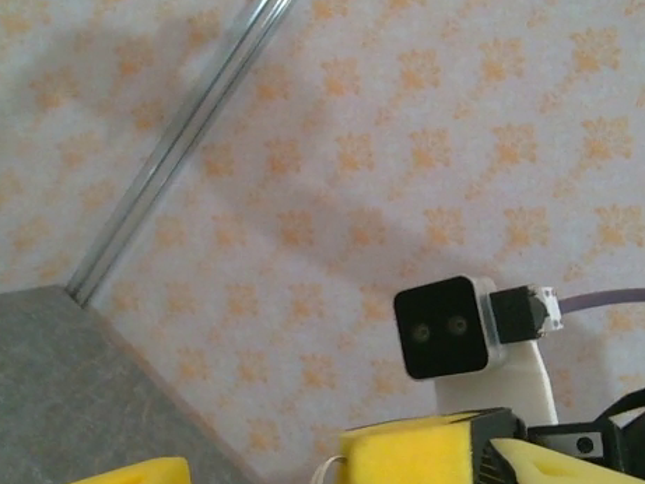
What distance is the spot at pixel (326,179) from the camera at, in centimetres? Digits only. 69.9
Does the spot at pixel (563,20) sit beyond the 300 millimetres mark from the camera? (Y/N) Y
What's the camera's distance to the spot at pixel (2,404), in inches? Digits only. 22.0
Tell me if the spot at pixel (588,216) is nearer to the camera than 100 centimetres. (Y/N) Y
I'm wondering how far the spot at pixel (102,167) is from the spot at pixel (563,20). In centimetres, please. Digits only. 55.9
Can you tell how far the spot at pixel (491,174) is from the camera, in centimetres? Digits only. 63.3
